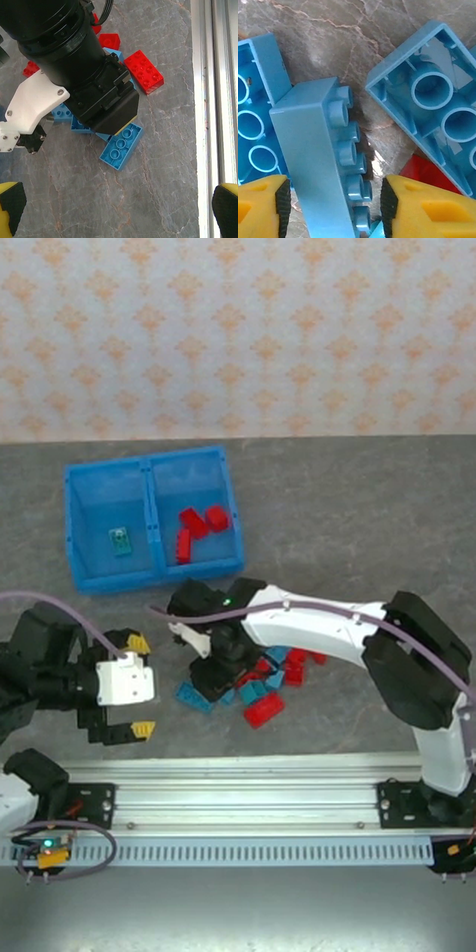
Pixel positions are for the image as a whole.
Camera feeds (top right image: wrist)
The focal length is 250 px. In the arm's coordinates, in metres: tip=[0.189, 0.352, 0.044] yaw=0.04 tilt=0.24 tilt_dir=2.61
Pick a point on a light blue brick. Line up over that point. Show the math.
Light blue brick: pixel (313, 150)
Going straight down, the gripper lands at: (335, 185)
Offset right in the picture ≈ -0.007 m
Offset up in the picture ≈ 0.016 m
Picture right, in the arm's axes = (cos(yaw), sin(yaw)) = (cos(0.04), sin(0.04)) = (0.999, 0.040)
Picture up, in the arm's axes = (-sin(yaw), cos(yaw)) = (-0.040, 0.999)
Move = offset right × picture right + offset up × picture up = -0.007 × (0.999, 0.040) + 0.016 × (-0.040, 0.999) = (-0.008, 0.016) m
New position = tip + move = (0.189, 0.352) + (-0.008, 0.016) = (0.181, 0.368) m
Distance to move = √((-0.008)² + 0.016²) = 0.018 m
Lined up to begin with (within 0.02 m)? 0.018 < 0.02, so yes
